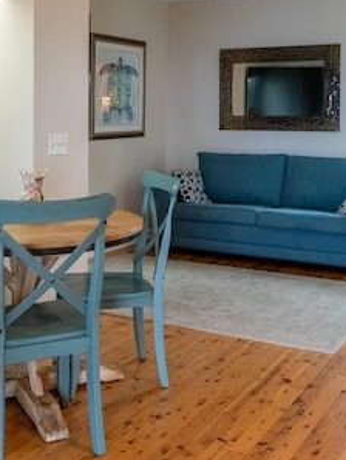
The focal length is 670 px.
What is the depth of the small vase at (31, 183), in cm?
315.0
